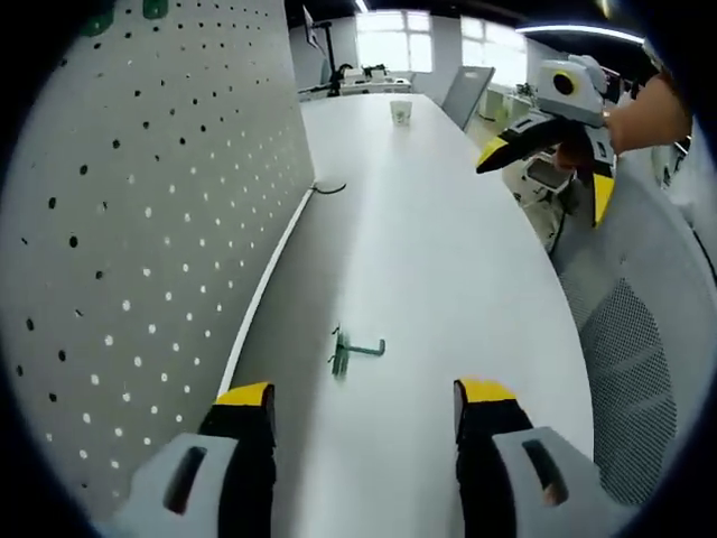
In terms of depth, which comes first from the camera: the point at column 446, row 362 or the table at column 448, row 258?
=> point at column 446, row 362
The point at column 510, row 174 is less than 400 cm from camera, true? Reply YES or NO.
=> YES
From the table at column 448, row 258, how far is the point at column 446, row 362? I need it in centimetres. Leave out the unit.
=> 12.3
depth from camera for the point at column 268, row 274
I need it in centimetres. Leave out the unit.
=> 26.2
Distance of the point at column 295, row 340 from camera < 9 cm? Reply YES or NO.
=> NO
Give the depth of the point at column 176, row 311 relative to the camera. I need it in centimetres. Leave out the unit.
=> 12.7
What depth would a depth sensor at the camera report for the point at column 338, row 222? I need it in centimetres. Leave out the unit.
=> 31.8
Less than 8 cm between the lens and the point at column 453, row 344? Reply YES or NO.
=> NO
